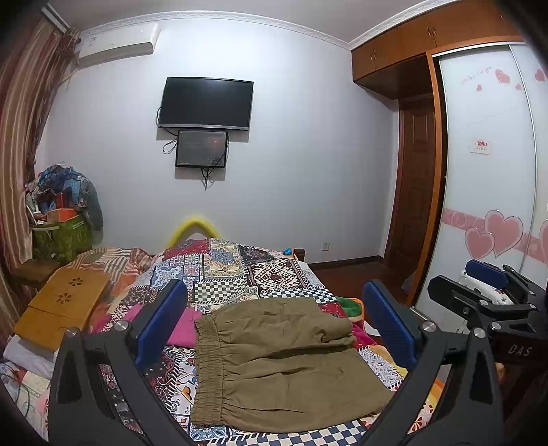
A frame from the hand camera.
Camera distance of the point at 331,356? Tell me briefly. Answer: Close to 0.42 m.
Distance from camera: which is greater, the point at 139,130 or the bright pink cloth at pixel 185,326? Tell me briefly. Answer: The point at 139,130, by depth.
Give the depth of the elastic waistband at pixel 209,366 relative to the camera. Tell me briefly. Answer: Depth: 0.34 m.
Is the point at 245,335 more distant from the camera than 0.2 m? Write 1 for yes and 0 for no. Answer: 1
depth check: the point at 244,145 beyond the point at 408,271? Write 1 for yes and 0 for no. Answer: 0
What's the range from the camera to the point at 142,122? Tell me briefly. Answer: Maybe 1.32 m.
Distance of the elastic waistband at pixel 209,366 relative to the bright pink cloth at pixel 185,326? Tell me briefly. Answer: ~0.20 m
